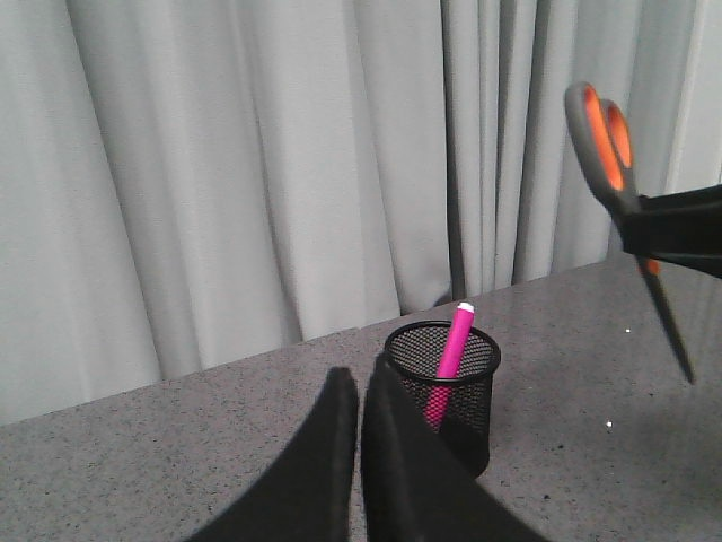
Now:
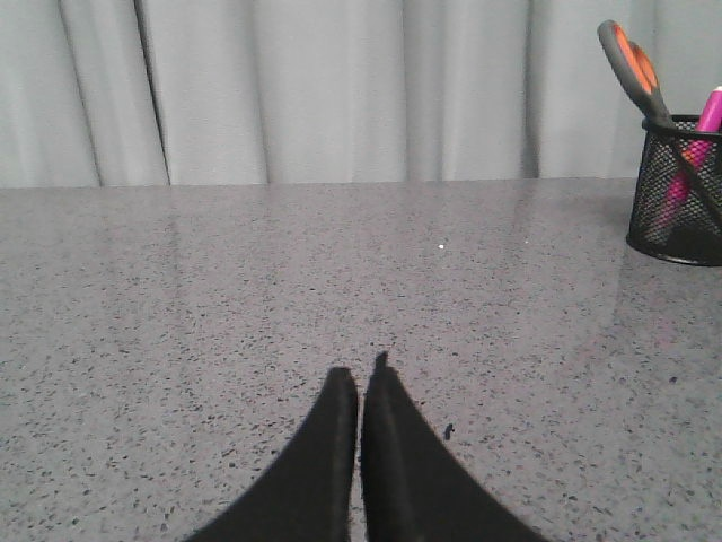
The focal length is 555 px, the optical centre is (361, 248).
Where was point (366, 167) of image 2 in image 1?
[106, 382]
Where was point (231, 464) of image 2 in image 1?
out of view
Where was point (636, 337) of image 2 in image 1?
out of view
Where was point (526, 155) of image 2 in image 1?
[286, 320]
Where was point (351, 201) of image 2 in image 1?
[91, 446]
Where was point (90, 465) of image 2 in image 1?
out of view
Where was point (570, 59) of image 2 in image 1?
[312, 231]
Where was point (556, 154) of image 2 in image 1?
[315, 315]
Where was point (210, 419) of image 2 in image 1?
out of view
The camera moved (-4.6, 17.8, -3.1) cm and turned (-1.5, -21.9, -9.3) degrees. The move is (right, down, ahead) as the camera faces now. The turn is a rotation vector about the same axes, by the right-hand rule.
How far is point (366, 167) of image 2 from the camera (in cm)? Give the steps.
Same point in image 1: (106, 382)
Lens distortion: small
With the camera's turn undone = (106, 382) rotated by (1.5, 21.9, 9.3) degrees = (319, 332)
Parallax in y = 332 - 167 = 165 px
Pixels from centre = 332 - 248 = 84 px
Depth = (focal length × move down - pixels from centre × move ahead) / parallax = (555 × 17.8 - 84 × (-3.1)) / 165 = (9879 - (-260.4)) / 165 = 10139.4 / 165 = 61.5 cm
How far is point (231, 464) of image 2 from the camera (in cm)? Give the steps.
Same point in image 1: out of view, so can't triangulate
Depth by eye ≈ 22.9 cm
